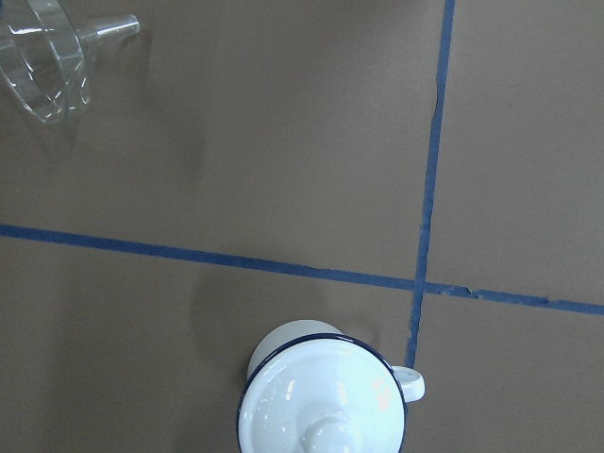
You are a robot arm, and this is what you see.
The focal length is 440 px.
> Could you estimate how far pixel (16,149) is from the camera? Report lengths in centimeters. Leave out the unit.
36.1
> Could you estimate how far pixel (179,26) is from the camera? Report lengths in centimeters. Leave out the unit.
38.1
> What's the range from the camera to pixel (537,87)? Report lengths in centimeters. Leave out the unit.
42.0
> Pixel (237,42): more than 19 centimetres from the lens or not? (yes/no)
Yes
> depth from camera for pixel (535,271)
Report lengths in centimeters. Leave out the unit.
41.1
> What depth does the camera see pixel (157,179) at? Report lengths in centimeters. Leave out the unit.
37.4
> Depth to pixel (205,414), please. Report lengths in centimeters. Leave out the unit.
37.1
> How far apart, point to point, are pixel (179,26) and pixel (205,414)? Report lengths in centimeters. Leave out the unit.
33.5
